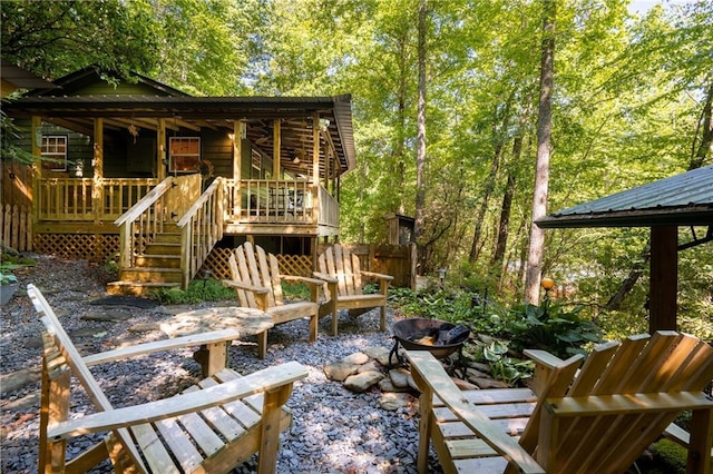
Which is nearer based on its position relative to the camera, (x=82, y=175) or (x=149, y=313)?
(x=149, y=313)

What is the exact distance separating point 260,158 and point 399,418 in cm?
1053

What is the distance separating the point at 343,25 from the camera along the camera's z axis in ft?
43.0

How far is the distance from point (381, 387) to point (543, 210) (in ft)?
15.7

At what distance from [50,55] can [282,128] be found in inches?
180

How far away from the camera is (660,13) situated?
7.48 metres

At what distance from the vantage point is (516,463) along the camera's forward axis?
3.74 feet

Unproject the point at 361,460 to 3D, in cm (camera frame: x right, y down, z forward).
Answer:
(3, 139, 207)

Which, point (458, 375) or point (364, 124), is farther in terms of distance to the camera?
point (364, 124)

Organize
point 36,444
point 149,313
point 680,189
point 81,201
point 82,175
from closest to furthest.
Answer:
point 36,444, point 680,189, point 149,313, point 81,201, point 82,175

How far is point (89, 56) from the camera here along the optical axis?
18.7 ft

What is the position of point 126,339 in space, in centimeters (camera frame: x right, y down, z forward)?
(-261, 117, 380)

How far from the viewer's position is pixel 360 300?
175 inches

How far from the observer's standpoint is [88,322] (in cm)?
432

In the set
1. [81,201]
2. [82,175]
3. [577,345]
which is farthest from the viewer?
[82,175]

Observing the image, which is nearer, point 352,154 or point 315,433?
point 315,433

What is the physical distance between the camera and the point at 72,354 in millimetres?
1499

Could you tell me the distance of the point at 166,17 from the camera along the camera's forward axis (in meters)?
6.40

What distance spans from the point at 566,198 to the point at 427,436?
11.2 m

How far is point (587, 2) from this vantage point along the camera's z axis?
21.0 ft

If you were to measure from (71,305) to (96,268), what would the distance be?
2137mm

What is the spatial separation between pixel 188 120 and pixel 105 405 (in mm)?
8254

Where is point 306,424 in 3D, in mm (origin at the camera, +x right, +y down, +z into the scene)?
(-358, 1355, 2412)
